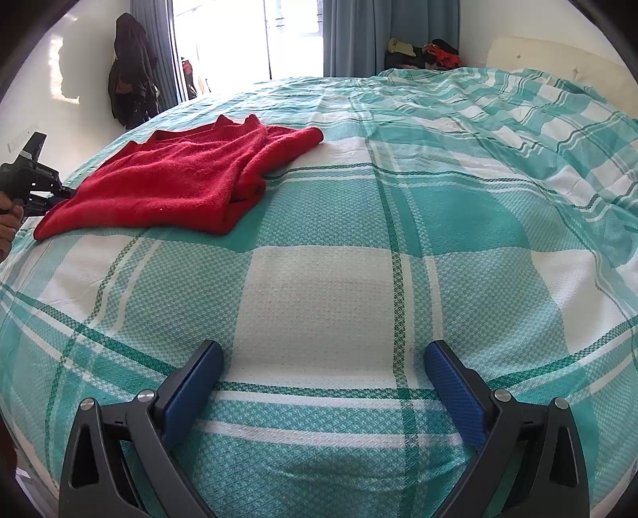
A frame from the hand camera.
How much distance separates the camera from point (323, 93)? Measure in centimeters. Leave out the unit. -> 55.9
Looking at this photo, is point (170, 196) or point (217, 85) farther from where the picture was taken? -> point (217, 85)
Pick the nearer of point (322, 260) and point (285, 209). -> point (322, 260)
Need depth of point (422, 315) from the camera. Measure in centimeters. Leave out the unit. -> 8.6
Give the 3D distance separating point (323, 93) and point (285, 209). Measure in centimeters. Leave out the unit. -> 63.0
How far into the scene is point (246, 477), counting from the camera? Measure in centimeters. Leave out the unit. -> 5.1
